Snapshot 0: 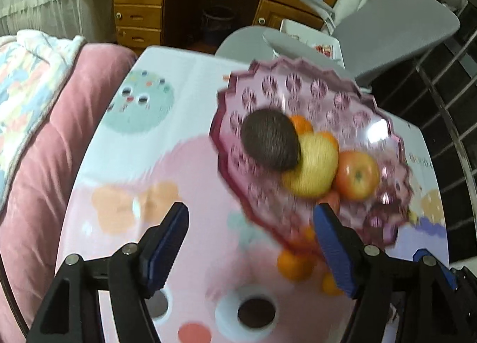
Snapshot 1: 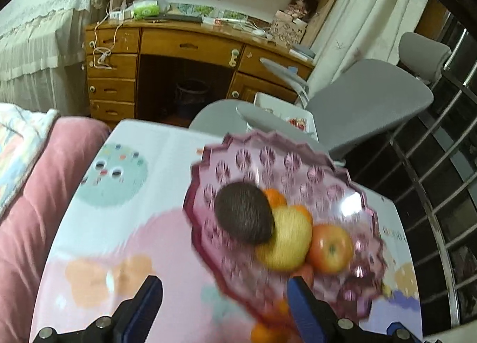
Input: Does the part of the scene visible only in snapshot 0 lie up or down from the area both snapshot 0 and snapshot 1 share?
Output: down
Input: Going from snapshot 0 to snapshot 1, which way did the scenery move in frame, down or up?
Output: down
